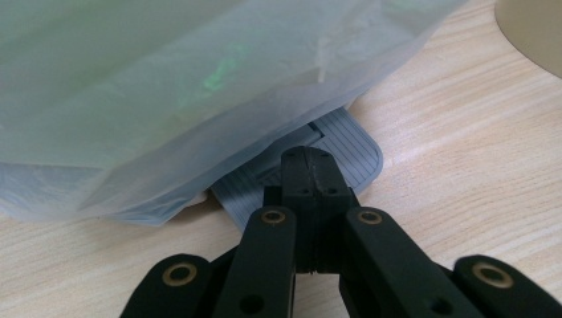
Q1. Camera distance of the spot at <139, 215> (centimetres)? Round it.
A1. The distance from the camera to the spot at <139, 215> is 9 centimetres.

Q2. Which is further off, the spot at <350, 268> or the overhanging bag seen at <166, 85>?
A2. Comparing the overhanging bag seen at <166, 85> and the spot at <350, 268>, the more distant object is the spot at <350, 268>.

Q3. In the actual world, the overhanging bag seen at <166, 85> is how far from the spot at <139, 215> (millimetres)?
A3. As the crow flies, the overhanging bag seen at <166, 85> to the spot at <139, 215> is 69 millimetres.

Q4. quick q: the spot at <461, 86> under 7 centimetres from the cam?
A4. No

